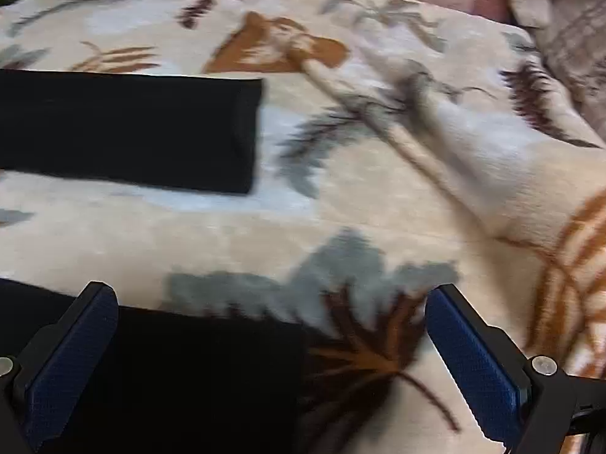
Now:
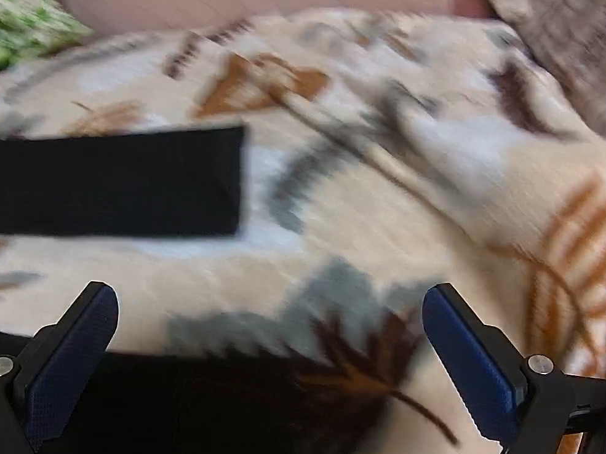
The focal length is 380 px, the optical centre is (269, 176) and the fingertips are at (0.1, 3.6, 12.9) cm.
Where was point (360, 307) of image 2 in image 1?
[372, 282]
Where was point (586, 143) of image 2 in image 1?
[603, 155]
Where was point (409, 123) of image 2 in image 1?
[432, 107]
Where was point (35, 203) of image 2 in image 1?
[34, 139]
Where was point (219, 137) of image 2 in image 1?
[237, 94]
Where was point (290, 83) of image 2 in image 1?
[310, 50]
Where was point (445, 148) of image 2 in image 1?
[468, 136]
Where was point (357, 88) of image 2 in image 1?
[378, 65]
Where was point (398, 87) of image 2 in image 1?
[423, 70]
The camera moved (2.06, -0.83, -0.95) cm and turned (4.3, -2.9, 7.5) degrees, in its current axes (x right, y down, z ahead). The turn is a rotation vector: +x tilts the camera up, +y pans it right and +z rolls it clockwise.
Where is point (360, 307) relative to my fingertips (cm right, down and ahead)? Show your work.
In image 1: (372, 282)
Lens distortion: small
Corrected for the turn = (372, 282) rotated by (-4.3, 2.9, -7.5) degrees = (411, 299)
Parallax in x = 411 - 360 = 51 px
Pixels from centre = 411 - 269 = 142 px
Depth = (focal length * move right - pixels from centre * move ahead) / parallax = (380 * 2.06 - 142 * (-0.95)) / 51 = (782.8 - (-134.9)) / 51 = 917.7 / 51 = 18.0 cm
Right of the camera ~ 4.6 cm
Down from the camera ~ 6.6 cm
Offset = (right, down, depth) - fingertips = (4.6, 6.6, 18.0) - (0.1, 3.6, 12.9) = (4.5, 3.0, 5.1) cm
If I closed now, would that point be between the fingertips? no
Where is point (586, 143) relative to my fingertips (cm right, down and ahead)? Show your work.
In image 1: (603, 155)
Lens distortion: too large to triangulate
Depth by eye ~ 15.4 cm
Right of the camera ~ 17.4 cm
Down from the camera ~ -1.9 cm
Offset = (right, down, depth) - fingertips = (17.4, -1.9, 15.4) - (0.1, 3.6, 12.9) = (17.3, -5.5, 2.5) cm
If I closed now, would that point be between the fingertips? no
